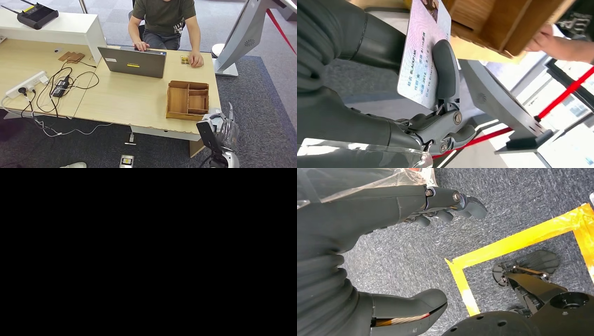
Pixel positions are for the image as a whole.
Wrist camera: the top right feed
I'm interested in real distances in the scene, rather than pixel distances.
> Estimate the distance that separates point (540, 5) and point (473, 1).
92 mm
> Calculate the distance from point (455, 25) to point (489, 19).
58 mm
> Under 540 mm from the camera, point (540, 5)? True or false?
true
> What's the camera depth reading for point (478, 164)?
3037 mm
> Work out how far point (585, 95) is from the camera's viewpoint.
2752 mm
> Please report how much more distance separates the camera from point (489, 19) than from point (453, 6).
44 mm
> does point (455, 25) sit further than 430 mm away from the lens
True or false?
false
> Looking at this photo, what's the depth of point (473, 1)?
250 mm
